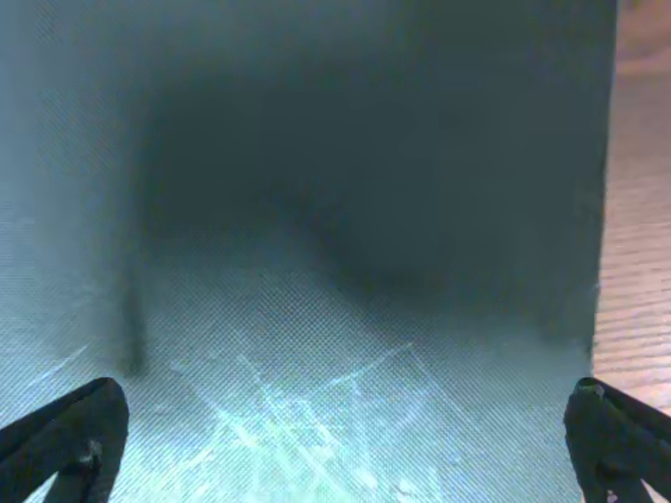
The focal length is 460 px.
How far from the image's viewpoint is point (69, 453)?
0.080 metres

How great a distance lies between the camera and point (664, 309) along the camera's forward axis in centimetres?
21.4

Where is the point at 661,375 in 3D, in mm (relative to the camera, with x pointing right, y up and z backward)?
(162, -62, -221)

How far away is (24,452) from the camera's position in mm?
69

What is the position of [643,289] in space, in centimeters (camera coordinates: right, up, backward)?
(14.7, -1.8, -21.1)

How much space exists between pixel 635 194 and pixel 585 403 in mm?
154

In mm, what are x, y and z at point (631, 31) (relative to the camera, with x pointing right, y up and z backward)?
(125, 93, -187)

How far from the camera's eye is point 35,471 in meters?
0.071

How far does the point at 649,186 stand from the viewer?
0.201 metres

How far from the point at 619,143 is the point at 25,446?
0.228 meters

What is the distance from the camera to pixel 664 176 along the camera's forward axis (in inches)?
7.90

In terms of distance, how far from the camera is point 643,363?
219 mm

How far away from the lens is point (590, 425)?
85 millimetres

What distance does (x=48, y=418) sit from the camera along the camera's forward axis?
0.074m
